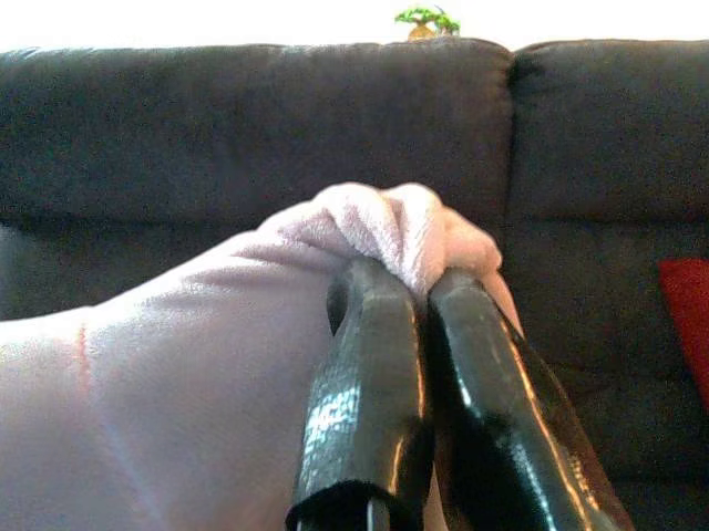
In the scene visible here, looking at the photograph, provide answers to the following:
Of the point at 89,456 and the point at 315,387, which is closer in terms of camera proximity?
the point at 315,387

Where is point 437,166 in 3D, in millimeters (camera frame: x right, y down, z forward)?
(87, -101, 493)

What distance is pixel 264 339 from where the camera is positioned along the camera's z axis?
0.344 ft

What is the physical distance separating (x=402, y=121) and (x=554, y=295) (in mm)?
268

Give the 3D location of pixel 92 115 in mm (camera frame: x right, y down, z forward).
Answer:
(-296, -159, 497)

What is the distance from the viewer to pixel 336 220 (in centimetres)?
10.3

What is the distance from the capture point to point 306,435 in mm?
57

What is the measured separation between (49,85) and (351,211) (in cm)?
56.0

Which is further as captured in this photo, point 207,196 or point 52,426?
point 207,196

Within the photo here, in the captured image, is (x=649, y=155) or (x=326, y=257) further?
(x=649, y=155)

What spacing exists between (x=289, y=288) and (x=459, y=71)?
44.7 centimetres

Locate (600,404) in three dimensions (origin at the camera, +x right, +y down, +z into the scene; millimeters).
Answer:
(288, 173, 530)

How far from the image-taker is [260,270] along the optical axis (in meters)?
0.11

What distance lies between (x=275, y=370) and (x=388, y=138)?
0.42 meters

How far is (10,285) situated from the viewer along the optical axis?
54.9 centimetres

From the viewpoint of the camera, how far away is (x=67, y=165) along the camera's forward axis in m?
0.51

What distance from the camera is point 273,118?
1.592 ft

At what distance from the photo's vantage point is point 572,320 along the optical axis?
20.65 inches

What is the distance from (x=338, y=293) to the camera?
0.310 ft

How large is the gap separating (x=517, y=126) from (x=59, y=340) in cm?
49.0

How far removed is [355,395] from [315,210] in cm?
5.9

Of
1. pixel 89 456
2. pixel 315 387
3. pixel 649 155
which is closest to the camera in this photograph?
pixel 315 387

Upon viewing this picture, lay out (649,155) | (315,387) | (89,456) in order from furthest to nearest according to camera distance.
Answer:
1. (649,155)
2. (89,456)
3. (315,387)
